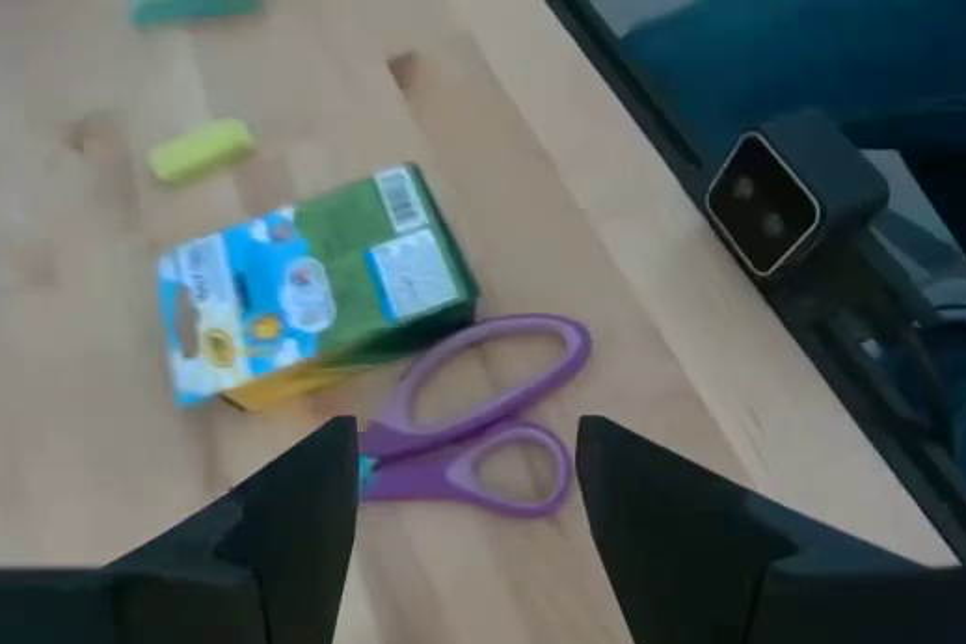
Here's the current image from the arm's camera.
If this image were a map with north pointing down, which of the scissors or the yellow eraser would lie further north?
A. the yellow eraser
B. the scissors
B. the scissors
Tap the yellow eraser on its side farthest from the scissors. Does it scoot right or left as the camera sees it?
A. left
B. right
B. right
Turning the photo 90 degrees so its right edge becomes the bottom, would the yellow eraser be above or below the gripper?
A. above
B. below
A. above
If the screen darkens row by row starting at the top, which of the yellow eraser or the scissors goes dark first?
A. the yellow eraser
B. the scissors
A. the yellow eraser
